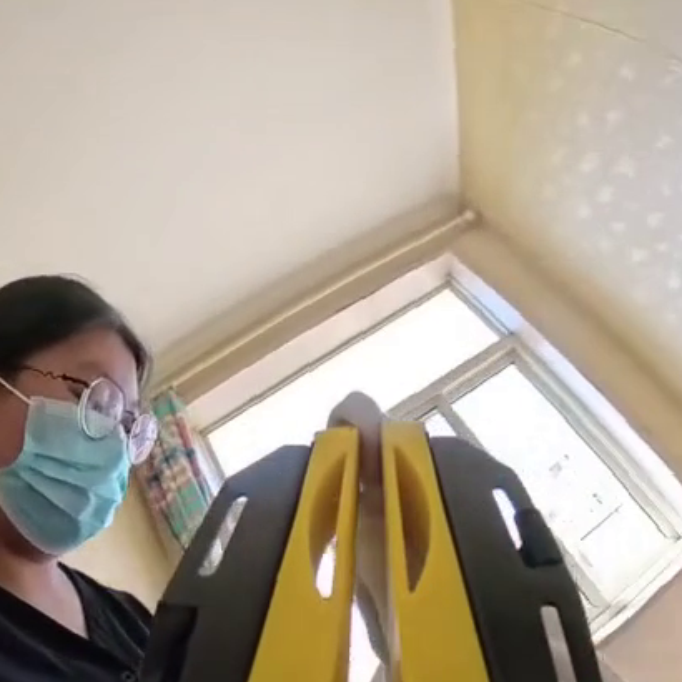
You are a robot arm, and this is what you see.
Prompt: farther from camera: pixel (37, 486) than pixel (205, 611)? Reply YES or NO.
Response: YES

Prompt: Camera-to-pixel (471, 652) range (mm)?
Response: 57

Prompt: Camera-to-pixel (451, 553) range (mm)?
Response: 75

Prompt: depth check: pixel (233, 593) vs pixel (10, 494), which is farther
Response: pixel (10, 494)

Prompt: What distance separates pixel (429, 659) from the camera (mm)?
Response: 56

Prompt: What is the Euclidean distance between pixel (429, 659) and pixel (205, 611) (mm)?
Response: 37

